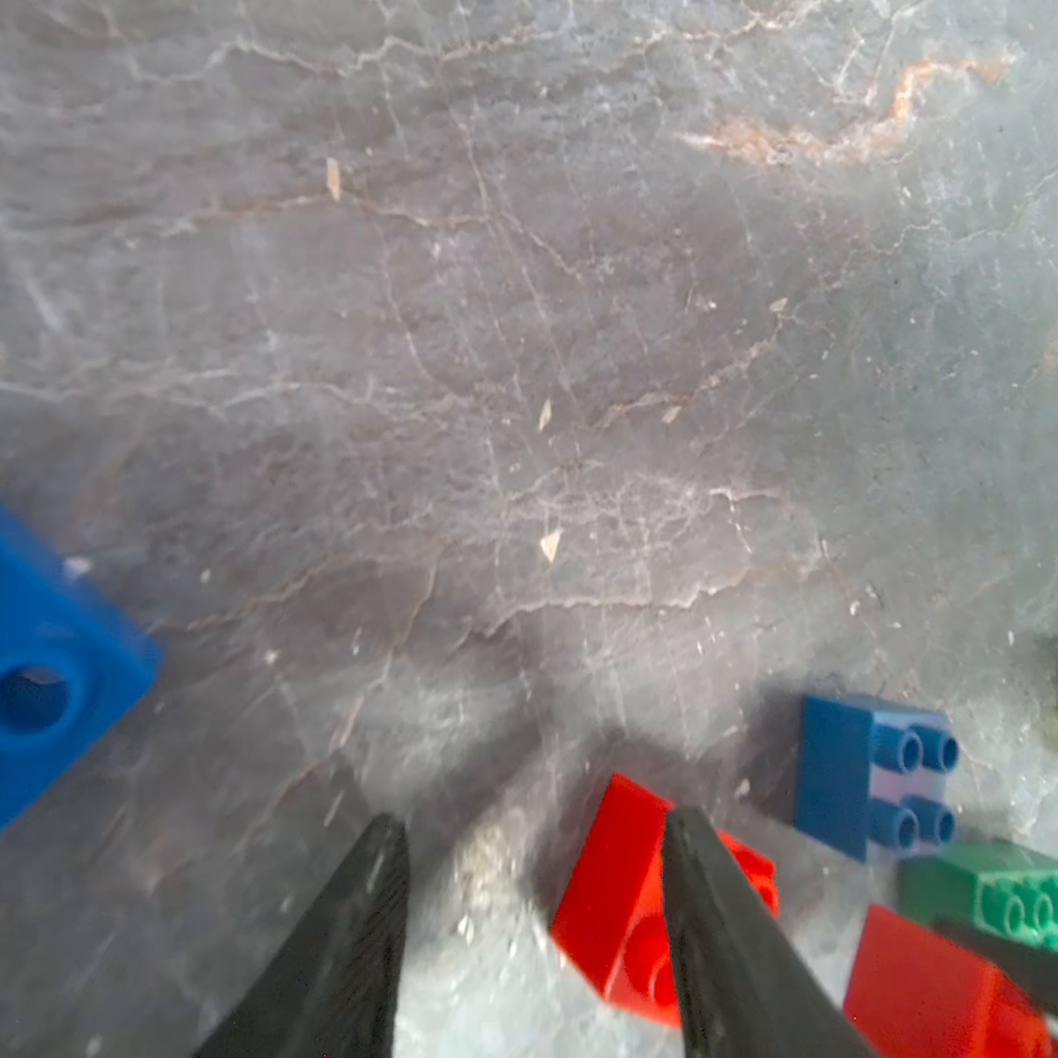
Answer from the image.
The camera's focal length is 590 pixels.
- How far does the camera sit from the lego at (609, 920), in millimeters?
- about 106 millimeters
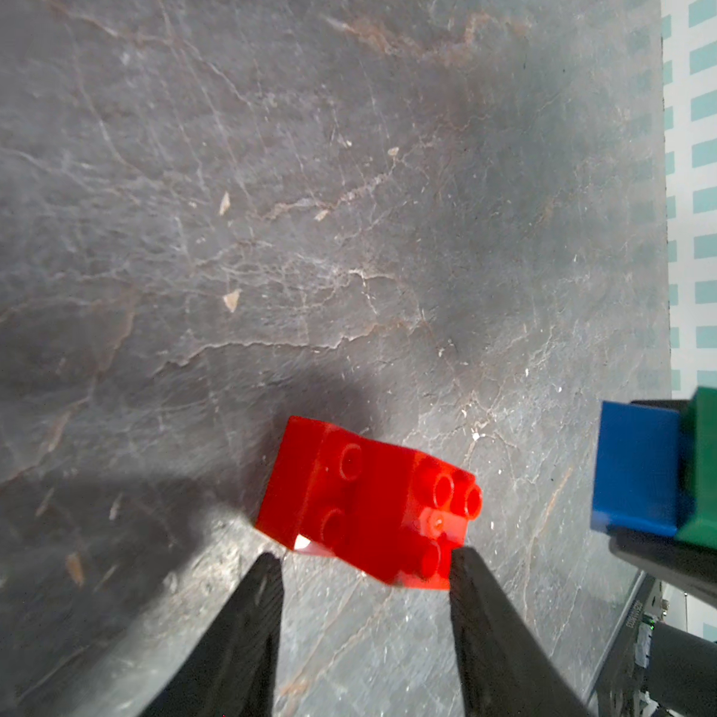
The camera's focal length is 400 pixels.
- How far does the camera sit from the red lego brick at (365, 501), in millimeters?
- about 110 millimeters
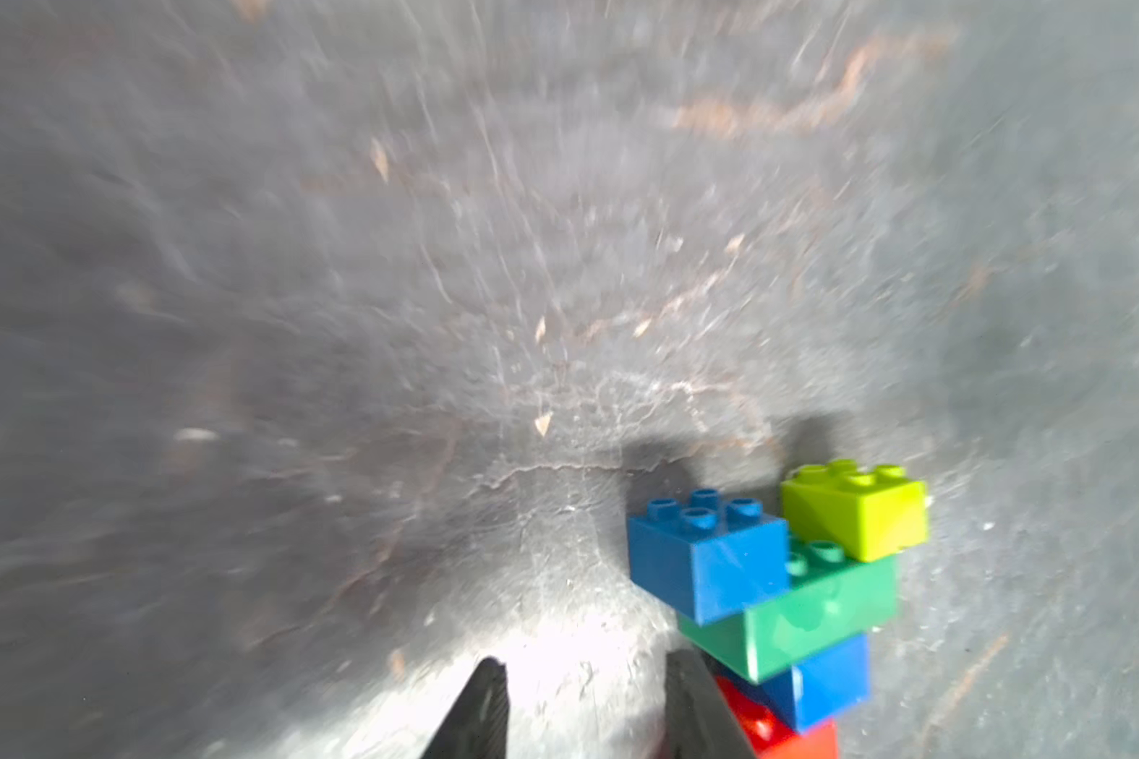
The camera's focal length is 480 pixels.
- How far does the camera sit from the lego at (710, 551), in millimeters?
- about 123 millimeters
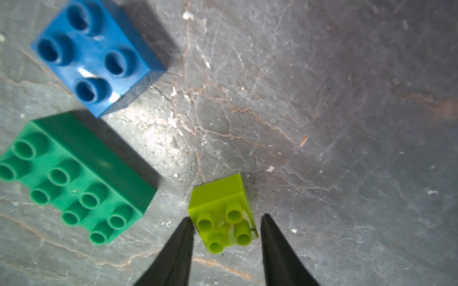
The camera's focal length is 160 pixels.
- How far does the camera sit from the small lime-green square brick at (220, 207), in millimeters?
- about 87 millimeters
